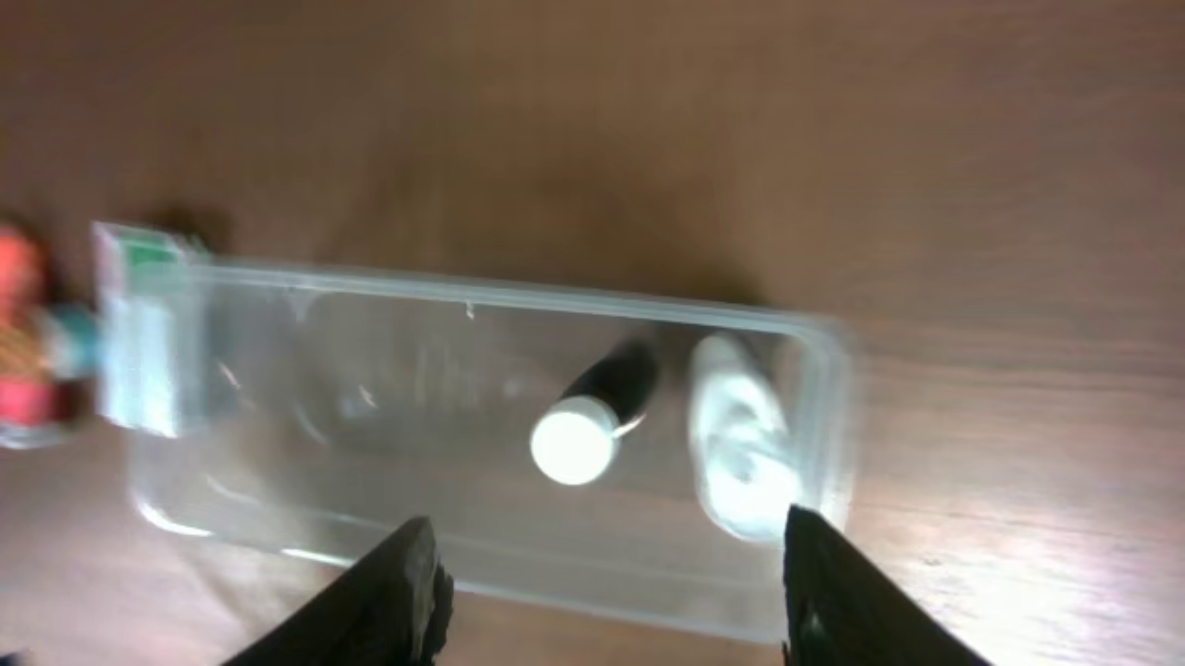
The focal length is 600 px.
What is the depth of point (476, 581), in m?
0.379
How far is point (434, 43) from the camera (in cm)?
33.0
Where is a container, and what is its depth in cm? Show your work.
Pixel: (356, 387)
Edge pixels: (142, 398), (849, 486)
Span in pixels = sqrt((849 - 142)^2 + (486 - 398)^2) = 712 px
True span: about 42.6 cm
Distance = focal length * true span / span in pixels = 600 * 42.6 / 712 = 35.9 cm
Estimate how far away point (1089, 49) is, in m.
0.270
